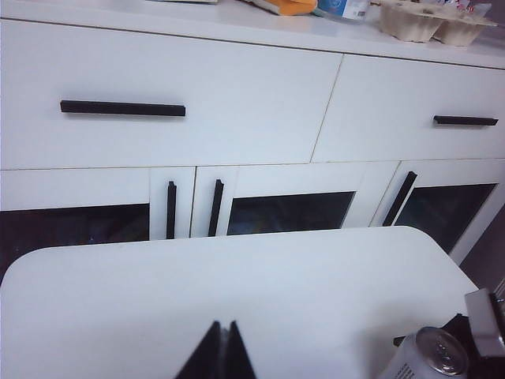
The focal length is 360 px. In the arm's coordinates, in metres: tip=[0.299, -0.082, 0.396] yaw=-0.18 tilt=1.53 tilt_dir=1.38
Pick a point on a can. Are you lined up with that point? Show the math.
Can: at (428, 354)
Going straight down, the gripper lands: below the picture
Offset right in the picture ≈ 0.210 m
Offset up in the picture ≈ 0.158 m
Picture right, in the arm's axes = (cos(yaw), sin(yaw)) = (cos(-0.18), sin(-0.18)) = (0.984, -0.179)
Picture up, in the arm's axes = (-sin(yaw), cos(yaw)) = (0.179, 0.984)
Move = offset right · picture right + offset up · picture up = 0.210 · (0.984, -0.179) + 0.158 · (0.179, 0.984) = (0.235, 0.118) m
Goal = tip + move = (0.299, -0.082) + (0.235, 0.118) = (0.534, 0.036) m
Distance to move = √(0.235² + 0.118²) = 0.263 m
Lined up (within 0.02 m)? 0.263 ≥ 0.02, so no
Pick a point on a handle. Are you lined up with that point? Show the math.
Handle: at (69, 106)
Going straight down, the gripper lands: below the picture
Offset right in the picture ≈ -0.213 m
Offset up in the picture ≈ 0.365 m
Picture right, in the arm's axes = (cos(yaw), sin(yaw)) = (cos(-0.18), sin(-0.18)) = (0.984, -0.179)
Picture up, in the arm's axes = (-sin(yaw), cos(yaw)) = (0.179, 0.984)
Move = offset right · picture right + offset up · picture up = -0.213 · (0.984, -0.179) + 0.365 · (0.179, 0.984) = (-0.144, 0.397) m
Goal = tip + move = (0.299, -0.082) + (-0.144, 0.397) = (0.155, 0.315) m
Distance to move = √((-0.144)² + 0.397²) = 0.422 m
Lined up (within 0.02 m)? 0.422 ≥ 0.02, so no
